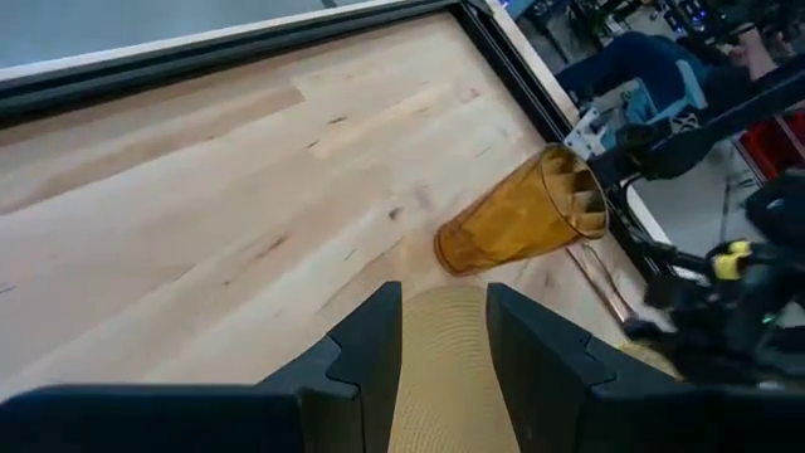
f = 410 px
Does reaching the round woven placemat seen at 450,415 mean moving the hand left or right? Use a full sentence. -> The round woven placemat seen at 450,415 lies to the gripper's right.
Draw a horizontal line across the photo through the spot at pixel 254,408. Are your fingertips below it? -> No.
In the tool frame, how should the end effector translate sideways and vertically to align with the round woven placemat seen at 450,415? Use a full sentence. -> In the gripper's frame, pointing the fingers straight at the round woven placemat seen at 450,415 calls for a shift of 3.2 centimeters to the right and 23.7 centimeters down.
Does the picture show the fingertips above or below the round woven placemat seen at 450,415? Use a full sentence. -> In the picture, the fingertips are above the round woven placemat seen at 450,415.
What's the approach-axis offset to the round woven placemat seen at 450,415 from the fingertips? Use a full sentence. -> The axial distance from the jaws to the round woven placemat seen at 450,415 is 20.2 centimeters.
